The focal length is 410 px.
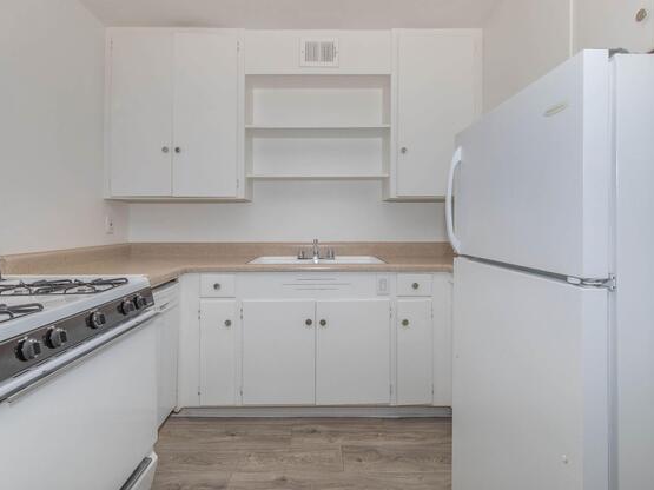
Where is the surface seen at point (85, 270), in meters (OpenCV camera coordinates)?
(-1.15, 0.12, 1.91)

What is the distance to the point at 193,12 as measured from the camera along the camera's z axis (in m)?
2.29

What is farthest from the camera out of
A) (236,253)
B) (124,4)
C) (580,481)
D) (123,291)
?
(236,253)

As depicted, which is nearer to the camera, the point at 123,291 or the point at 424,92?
the point at 123,291

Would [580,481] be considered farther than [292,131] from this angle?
No

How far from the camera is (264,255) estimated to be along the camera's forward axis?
9.09 ft

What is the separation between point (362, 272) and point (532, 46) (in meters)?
1.32

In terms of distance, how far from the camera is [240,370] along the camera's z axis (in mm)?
2223

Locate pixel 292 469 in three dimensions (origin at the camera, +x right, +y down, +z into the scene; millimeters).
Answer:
(-152, 984, 1807)

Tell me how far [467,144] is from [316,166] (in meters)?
1.53

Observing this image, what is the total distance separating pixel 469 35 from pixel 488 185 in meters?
1.73

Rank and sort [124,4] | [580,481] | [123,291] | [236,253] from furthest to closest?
[236,253], [124,4], [123,291], [580,481]

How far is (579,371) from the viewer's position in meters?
0.82

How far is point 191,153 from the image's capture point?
7.99 ft

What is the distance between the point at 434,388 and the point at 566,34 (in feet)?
5.74

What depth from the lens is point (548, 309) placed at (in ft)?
2.96

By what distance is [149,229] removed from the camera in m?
2.78

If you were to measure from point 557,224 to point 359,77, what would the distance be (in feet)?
6.45

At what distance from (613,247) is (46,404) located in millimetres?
1231

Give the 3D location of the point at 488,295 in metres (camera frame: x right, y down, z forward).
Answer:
(0.45, 0.14, 1.19)

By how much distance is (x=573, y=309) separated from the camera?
829mm

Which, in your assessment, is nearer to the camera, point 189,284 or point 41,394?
point 41,394

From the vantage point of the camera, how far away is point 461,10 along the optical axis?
232cm
